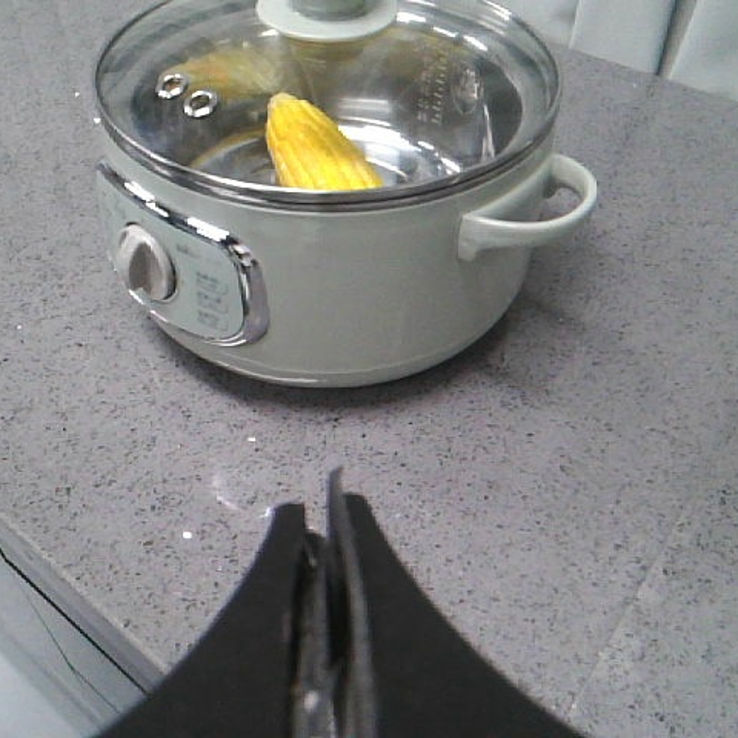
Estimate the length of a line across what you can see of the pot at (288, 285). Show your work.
True span ≈ 24.1 cm
Opposite edges: (99, 192), (595, 192)
Apparent span = 595 - 99 = 496 px
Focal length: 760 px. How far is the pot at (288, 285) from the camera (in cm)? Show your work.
Depth = focal length · true span / apparent span = 760 · 24.1 / 496 = 36.9 cm
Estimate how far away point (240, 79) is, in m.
0.477
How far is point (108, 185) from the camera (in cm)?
37.6
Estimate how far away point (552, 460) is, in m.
0.393
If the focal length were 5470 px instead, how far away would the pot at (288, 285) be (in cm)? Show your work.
Depth = focal length · true span / apparent span = 5470 · 24.1 / 496 = 265.8 cm
